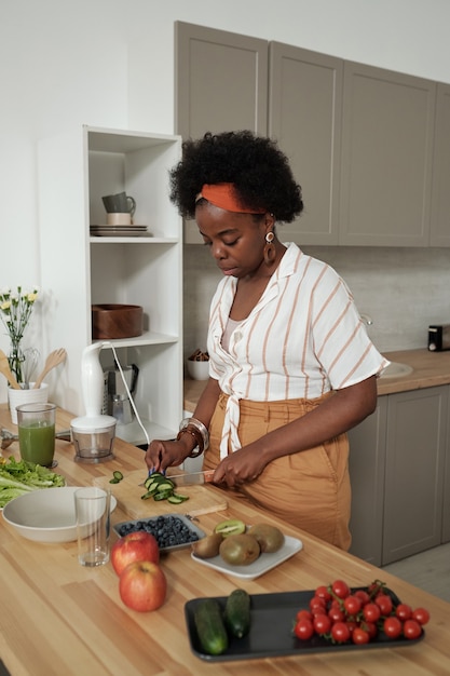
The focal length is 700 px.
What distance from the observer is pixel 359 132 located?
9.76 feet

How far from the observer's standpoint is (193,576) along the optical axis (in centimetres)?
123

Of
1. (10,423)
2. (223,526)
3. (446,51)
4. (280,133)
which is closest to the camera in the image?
(223,526)

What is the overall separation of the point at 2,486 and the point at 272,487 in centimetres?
62

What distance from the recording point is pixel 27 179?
2.56m

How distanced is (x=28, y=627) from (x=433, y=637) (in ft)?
2.00

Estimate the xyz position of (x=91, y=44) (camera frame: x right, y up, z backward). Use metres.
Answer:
(-0.51, 1.11, -2.64)

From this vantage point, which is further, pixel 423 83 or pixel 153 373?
pixel 423 83

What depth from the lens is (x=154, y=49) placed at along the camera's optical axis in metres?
2.52

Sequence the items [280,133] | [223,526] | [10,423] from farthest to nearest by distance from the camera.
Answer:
1. [280,133]
2. [10,423]
3. [223,526]

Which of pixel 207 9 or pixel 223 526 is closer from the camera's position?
pixel 223 526

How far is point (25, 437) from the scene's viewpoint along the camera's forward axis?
180cm

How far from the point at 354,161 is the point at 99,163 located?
3.53ft

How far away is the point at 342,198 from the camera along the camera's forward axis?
2.96 m

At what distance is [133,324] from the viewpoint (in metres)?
2.45

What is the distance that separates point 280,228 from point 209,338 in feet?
3.49

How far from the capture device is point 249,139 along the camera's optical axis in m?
1.66

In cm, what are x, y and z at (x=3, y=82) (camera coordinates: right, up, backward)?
(-78, 90, -246)

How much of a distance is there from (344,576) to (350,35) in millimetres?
2902

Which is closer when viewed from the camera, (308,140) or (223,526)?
(223,526)

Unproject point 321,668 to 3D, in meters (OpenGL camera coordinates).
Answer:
(0.13, -0.46, -0.97)

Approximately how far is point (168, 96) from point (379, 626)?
1.96 meters

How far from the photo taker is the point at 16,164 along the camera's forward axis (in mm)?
2529
